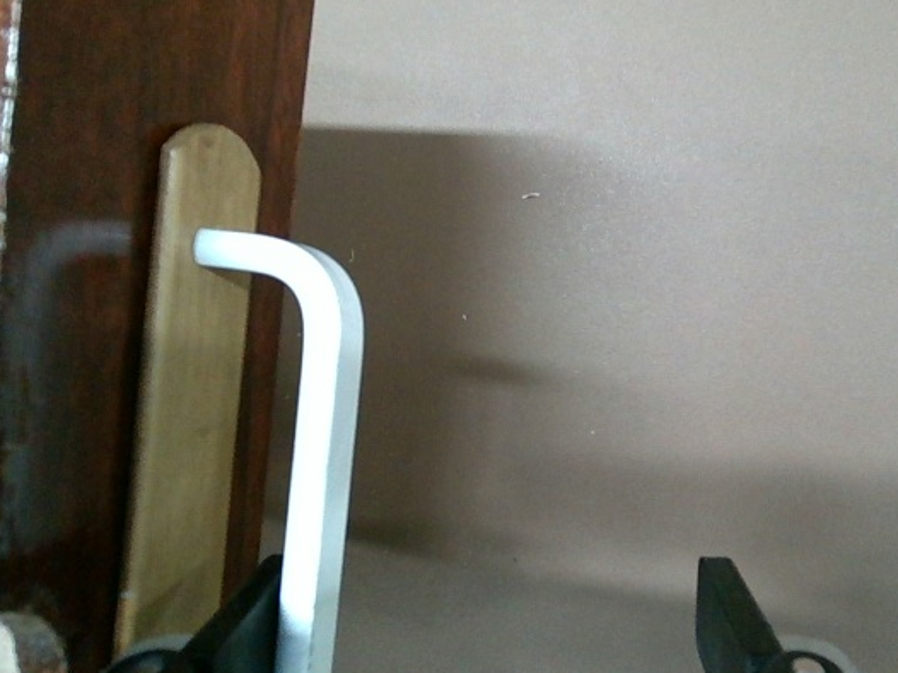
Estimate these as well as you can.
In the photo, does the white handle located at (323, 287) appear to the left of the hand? Yes.
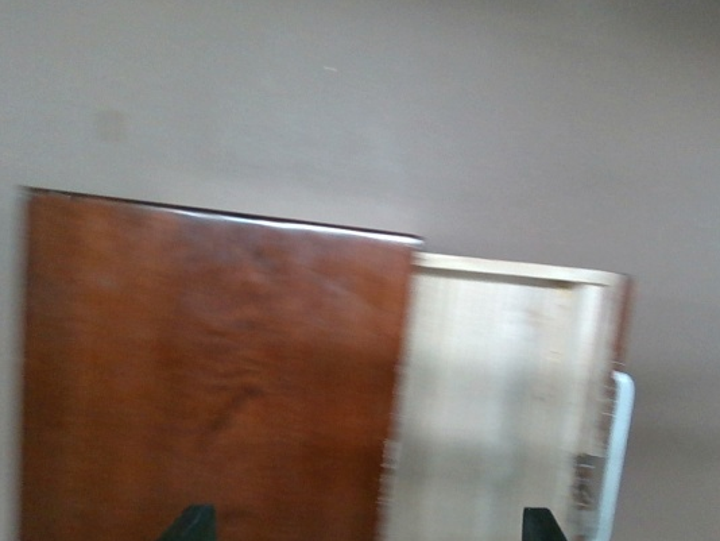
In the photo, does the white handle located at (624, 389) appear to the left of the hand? No.
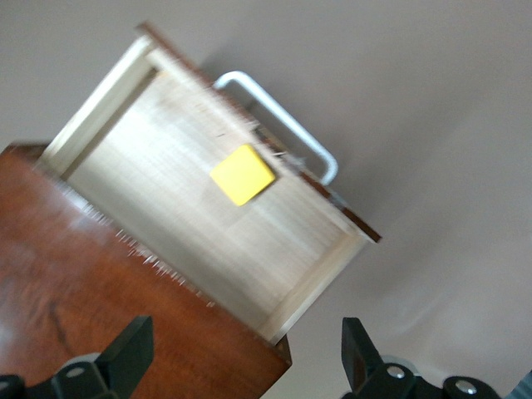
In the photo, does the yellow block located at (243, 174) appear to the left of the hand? Yes.
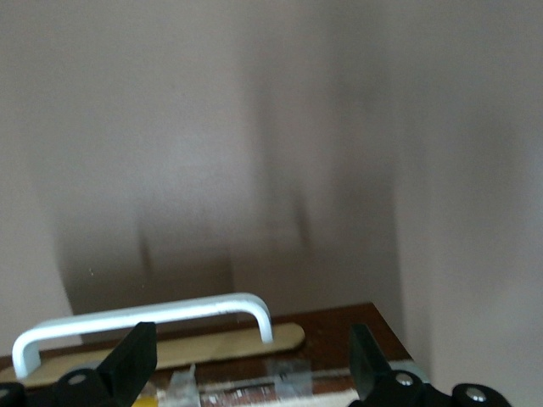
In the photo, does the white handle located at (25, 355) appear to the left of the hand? Yes.
